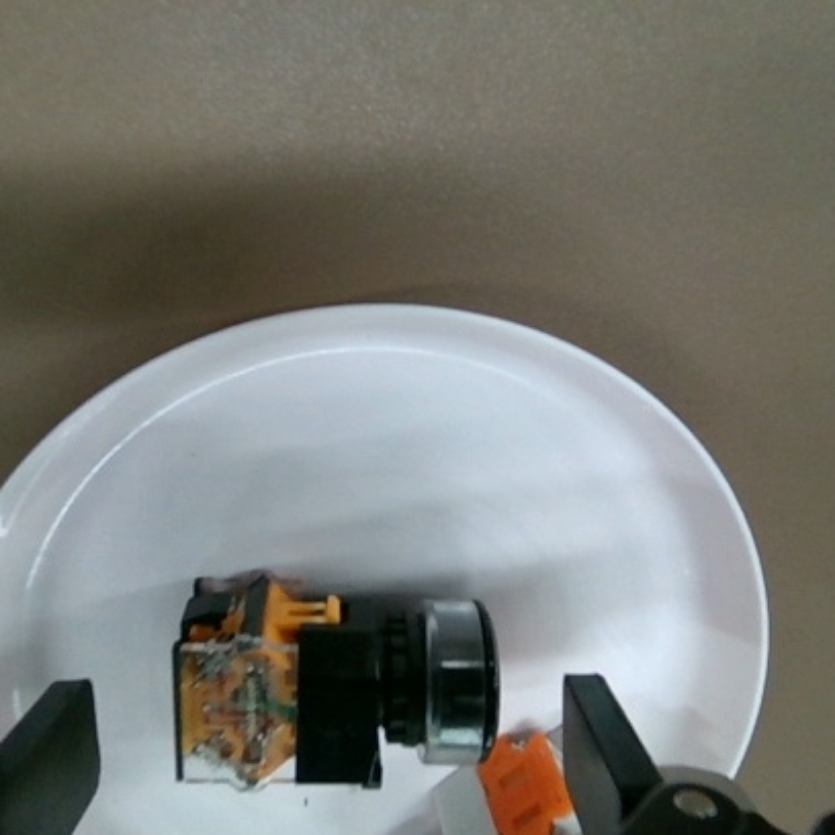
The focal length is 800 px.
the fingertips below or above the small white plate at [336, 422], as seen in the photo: below
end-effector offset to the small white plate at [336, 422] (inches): right 0.1; up 2.1; forward 0.6
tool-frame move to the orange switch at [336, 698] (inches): right 0.1; down 0.1; forward 0.1
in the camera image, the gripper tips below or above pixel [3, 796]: above
